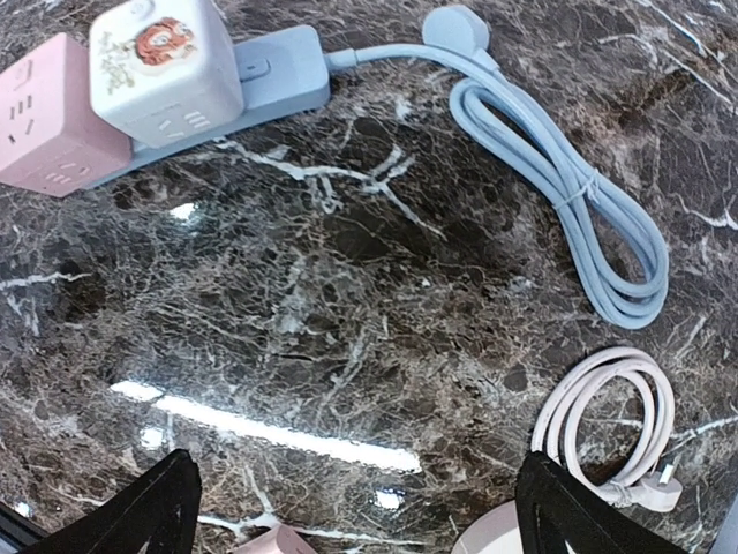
Q1. After rotating the picture a whole turn, is the blue power strip at x=283, y=69 on the right or left of the pink cube at x=58, y=147? Answer in JSON.
A1. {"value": "right"}

Q2. Which way, right or left, should the pink cube at x=58, y=147 be pushed, as seen from the camera, to bring it to the middle of the picture? Answer in JSON.
A2. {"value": "right"}

Q3. Between the claim that the white cube at x=165, y=83 is further left than the blue power strip at x=283, y=69 and the claim that the blue power strip at x=283, y=69 is further left than the white cube at x=165, y=83, which is correct, the first claim or the second claim? Answer in JSON.
A3. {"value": "the first claim"}

